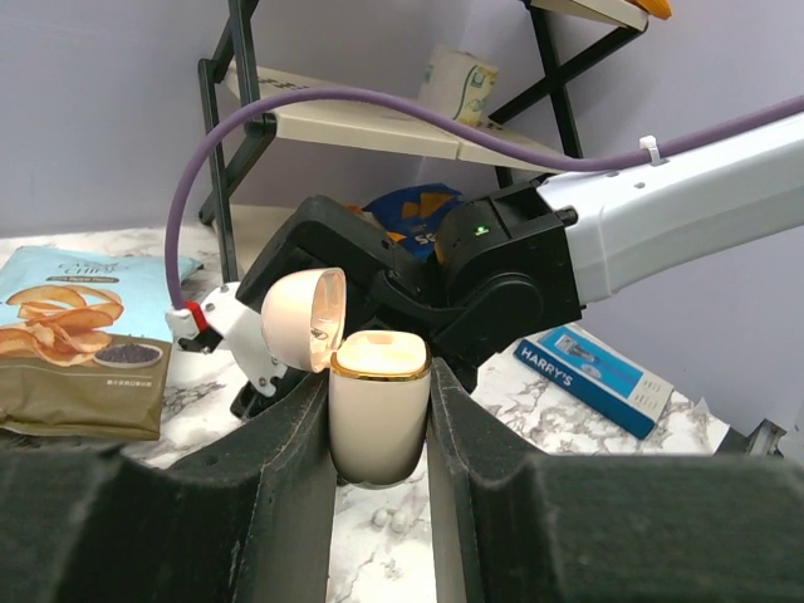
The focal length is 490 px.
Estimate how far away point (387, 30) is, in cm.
75.8
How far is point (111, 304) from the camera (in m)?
0.46
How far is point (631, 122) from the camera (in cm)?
74.8
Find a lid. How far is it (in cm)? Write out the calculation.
Location: (303, 314)
Endpoints: (304, 270), (304, 369)
Apparent span = 369 − 270 = 99 px
Real span ≈ 2.5 cm
Depth = focal length × real span / apparent span = 490 × 2.5 / 99 = 12.4 cm
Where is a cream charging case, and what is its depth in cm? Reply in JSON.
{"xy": [378, 367], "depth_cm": 11.0}
